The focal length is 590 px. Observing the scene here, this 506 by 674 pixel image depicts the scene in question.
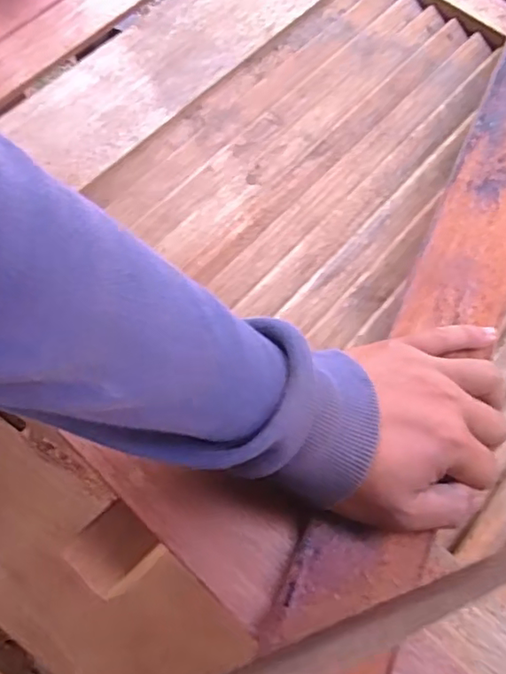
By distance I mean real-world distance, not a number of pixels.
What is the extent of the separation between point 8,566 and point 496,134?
30.75 inches

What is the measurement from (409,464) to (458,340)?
0.306ft

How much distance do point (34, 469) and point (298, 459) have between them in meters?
0.68

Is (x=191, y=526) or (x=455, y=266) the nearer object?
(x=191, y=526)

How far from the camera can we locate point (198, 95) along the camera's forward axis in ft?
1.56

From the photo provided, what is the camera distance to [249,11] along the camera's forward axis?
50.3cm

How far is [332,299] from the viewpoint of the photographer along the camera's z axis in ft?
1.38

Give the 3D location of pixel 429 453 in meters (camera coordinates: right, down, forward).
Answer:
(0.090, 0.058, 0.304)

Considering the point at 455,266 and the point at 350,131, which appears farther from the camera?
the point at 350,131

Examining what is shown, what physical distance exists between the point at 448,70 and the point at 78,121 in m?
0.32

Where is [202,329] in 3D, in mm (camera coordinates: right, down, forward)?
(-22, -4, 257)

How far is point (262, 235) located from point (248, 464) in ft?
0.67

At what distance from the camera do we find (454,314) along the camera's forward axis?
14.95 inches

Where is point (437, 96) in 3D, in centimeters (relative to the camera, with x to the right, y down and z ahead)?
(15.6, -20.3, 48.0)

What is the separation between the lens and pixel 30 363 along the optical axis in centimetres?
21.2

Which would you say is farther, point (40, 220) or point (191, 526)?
point (191, 526)

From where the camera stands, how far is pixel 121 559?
1.295ft

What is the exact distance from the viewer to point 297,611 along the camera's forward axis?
12.64 inches

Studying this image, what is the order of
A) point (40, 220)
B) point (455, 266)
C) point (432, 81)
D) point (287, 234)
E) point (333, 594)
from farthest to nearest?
1. point (432, 81)
2. point (287, 234)
3. point (455, 266)
4. point (333, 594)
5. point (40, 220)

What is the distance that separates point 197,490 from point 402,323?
161mm

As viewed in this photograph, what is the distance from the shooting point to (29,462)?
34.35 inches

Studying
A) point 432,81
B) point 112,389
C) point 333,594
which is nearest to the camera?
point 112,389

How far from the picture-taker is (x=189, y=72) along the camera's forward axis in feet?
1.57
